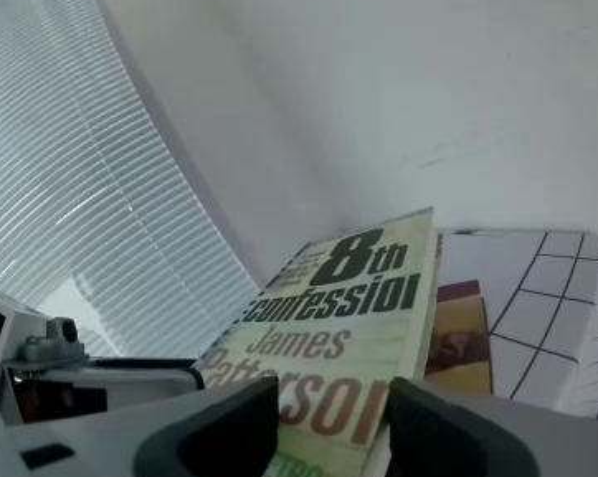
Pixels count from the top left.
### Work out which of pixel (346, 449) and the brown-covered book located at (461, 330) is closer to the camera.
pixel (346, 449)

### Can you tell how far pixel (360, 60) is from the camera?
356 mm

### Depth of pixel (483, 203) from the viewer?
318 mm

